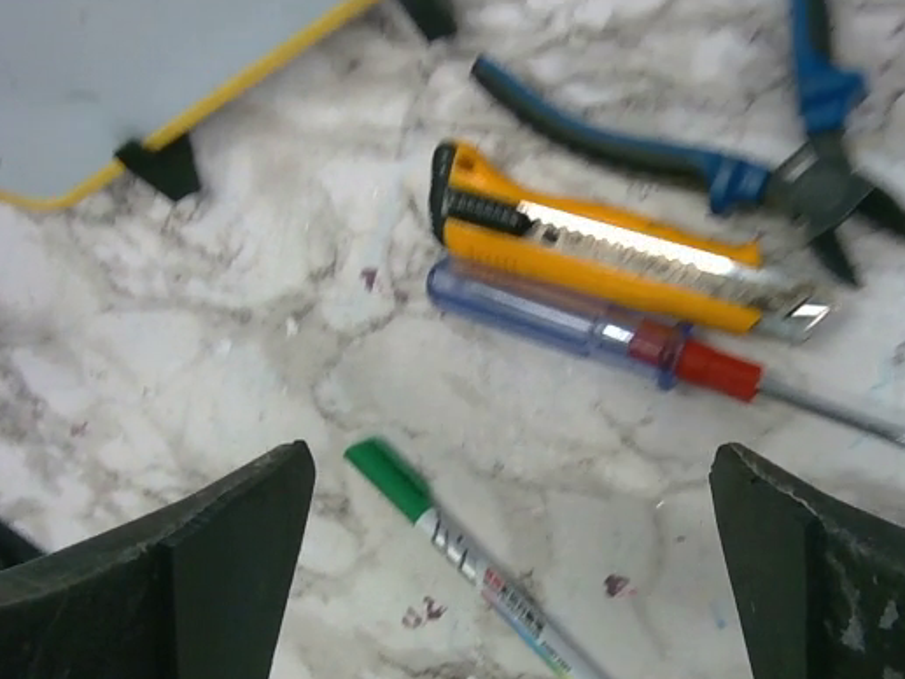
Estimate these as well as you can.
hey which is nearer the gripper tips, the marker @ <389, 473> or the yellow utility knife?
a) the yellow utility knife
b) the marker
a) the yellow utility knife
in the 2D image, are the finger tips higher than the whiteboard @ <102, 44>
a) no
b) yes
a) no
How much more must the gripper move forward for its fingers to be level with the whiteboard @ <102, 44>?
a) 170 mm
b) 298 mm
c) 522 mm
a) 170 mm
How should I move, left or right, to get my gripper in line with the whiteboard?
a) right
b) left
b) left
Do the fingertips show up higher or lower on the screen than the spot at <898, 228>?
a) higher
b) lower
b) lower
